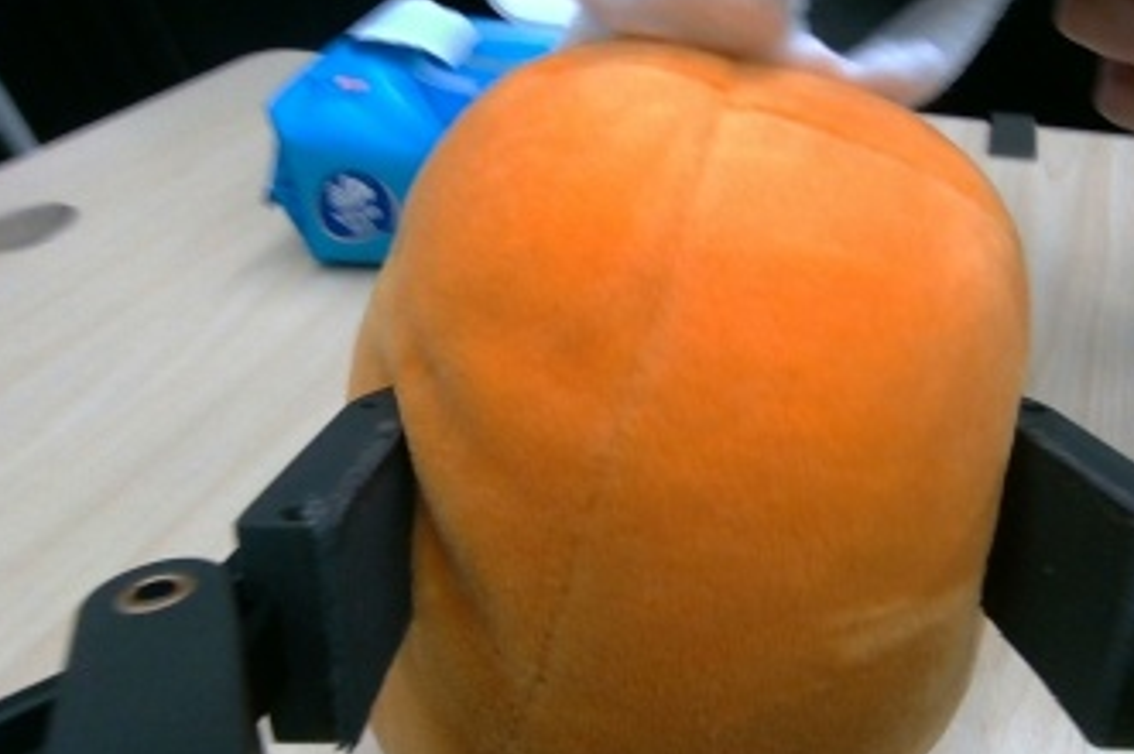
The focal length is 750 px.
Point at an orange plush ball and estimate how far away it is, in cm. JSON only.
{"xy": [704, 392], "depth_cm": 6.4}
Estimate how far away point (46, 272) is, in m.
0.328
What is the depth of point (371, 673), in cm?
7.2
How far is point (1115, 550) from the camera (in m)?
0.066
